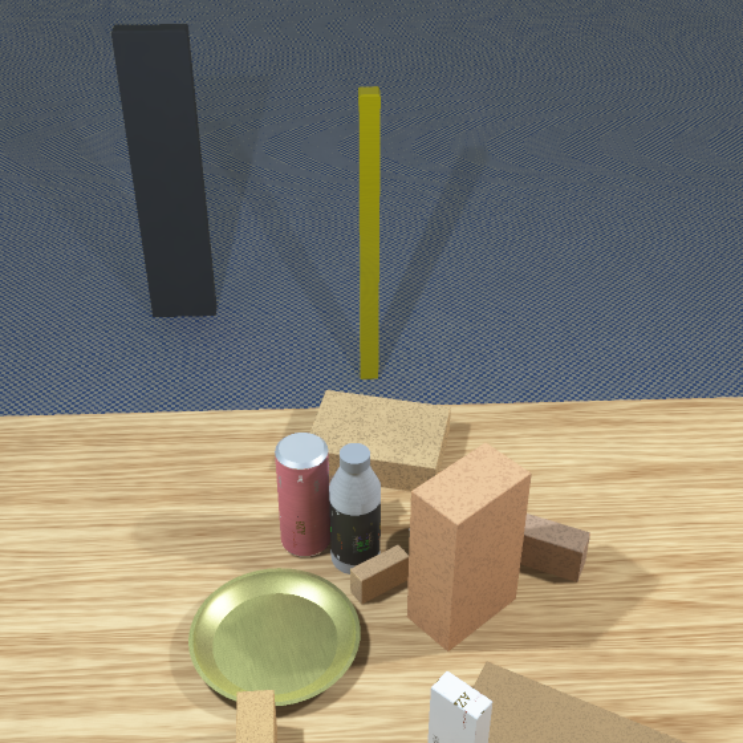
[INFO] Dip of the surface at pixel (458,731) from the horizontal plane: 90°
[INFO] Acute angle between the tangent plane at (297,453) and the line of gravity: 90°
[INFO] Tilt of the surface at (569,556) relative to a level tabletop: 89°
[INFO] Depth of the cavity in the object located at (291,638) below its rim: 1.3 cm
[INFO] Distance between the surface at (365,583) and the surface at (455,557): 14.4 cm
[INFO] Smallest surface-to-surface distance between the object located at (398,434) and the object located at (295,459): 6.9 cm
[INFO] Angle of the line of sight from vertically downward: 52°
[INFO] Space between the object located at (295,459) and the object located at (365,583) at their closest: 6.0 cm
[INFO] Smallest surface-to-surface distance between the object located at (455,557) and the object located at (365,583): 3.4 cm
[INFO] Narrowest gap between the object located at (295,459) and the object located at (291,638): 3.0 cm
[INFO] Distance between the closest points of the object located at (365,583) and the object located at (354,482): 1.2 cm
